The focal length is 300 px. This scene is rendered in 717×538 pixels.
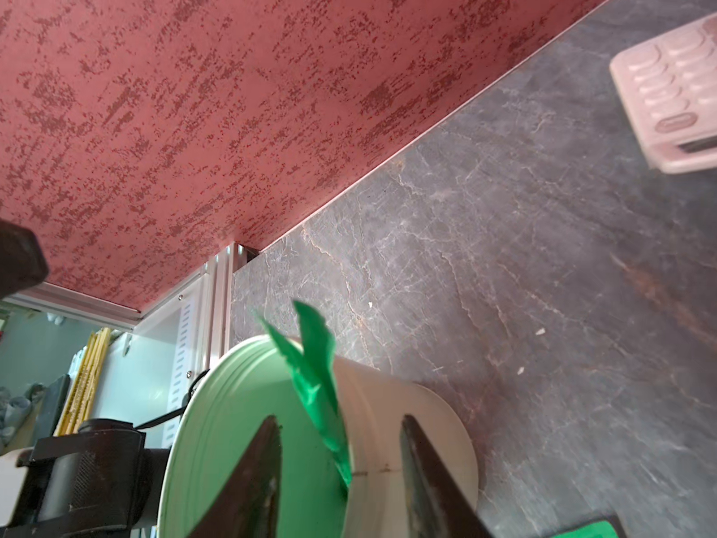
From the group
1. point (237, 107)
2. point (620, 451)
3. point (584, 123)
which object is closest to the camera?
point (620, 451)

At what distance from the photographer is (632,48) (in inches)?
9.85

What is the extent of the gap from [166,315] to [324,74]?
457mm

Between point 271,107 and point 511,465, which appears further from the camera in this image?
point 271,107

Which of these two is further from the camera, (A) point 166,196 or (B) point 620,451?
(A) point 166,196

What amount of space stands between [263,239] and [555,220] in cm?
41.6

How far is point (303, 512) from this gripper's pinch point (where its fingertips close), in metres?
0.14

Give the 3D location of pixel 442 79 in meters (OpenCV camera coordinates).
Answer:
(0.102, -0.218, 0.374)

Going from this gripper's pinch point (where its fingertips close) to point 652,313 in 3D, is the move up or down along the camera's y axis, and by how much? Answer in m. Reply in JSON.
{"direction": "up", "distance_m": 0.024}

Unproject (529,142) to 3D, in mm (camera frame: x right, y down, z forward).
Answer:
(153, -107, 280)

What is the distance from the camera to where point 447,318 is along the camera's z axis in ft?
0.85

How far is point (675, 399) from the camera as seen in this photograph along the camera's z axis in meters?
0.18

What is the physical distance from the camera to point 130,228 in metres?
0.43

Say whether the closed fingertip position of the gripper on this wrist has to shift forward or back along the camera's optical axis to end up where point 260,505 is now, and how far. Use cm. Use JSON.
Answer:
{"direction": "back", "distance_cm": 2.1}

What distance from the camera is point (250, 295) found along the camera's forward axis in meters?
0.42

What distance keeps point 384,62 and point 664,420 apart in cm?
36.7

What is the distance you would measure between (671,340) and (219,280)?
0.50m

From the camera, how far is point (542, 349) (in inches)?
8.49

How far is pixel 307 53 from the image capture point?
315 mm

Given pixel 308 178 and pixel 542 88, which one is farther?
pixel 308 178

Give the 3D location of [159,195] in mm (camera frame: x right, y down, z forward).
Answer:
(-277, -95, 401)

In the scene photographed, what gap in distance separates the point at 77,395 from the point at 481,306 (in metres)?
0.73

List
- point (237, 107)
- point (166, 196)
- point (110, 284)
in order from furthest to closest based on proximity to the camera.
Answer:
point (110, 284), point (166, 196), point (237, 107)

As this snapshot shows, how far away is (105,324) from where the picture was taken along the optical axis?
54.7 cm

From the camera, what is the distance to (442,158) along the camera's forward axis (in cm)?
32.6

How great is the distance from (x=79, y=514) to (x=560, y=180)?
1.453ft

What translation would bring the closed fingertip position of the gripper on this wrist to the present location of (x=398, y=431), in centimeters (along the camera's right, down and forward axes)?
(2.1, 1.3, 3.0)
